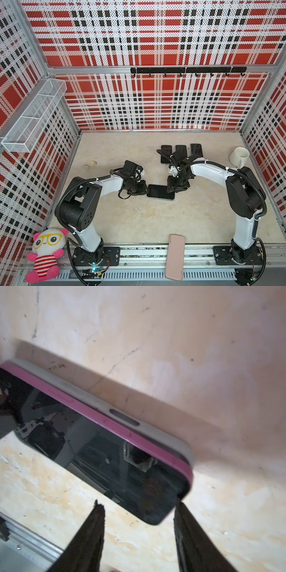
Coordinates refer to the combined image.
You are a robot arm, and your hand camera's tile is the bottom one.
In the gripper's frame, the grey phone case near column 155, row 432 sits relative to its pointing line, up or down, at 3.9 centimeters up.
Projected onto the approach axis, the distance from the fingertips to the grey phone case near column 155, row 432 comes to 2.6 centimeters.
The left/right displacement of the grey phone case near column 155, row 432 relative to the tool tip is 1.1 centimeters right.
